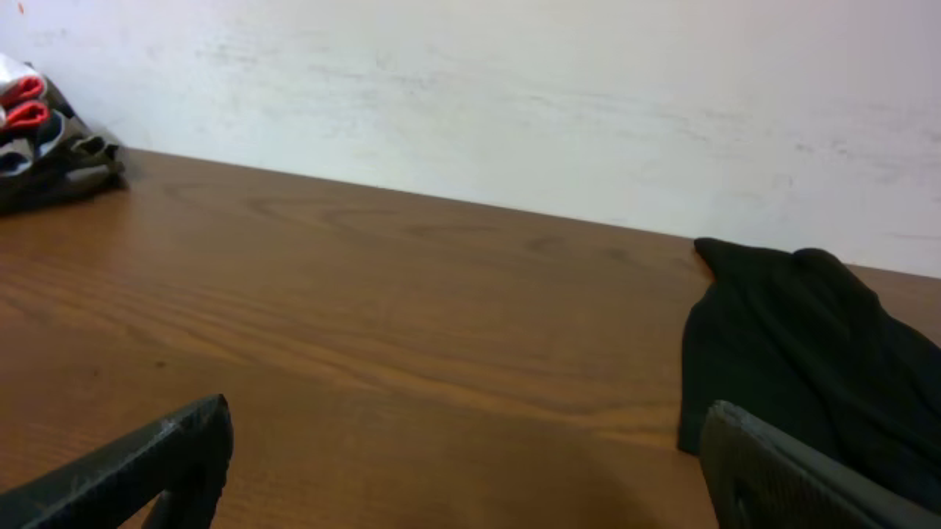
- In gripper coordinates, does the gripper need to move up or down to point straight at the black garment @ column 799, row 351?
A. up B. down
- B. down
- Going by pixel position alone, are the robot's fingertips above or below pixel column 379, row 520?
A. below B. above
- B. above
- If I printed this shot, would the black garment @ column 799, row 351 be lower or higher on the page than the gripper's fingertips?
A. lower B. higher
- B. higher
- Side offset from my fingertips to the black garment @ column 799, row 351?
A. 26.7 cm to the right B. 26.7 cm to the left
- A. 26.7 cm to the right
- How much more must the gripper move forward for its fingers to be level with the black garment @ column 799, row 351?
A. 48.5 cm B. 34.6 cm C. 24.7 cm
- C. 24.7 cm
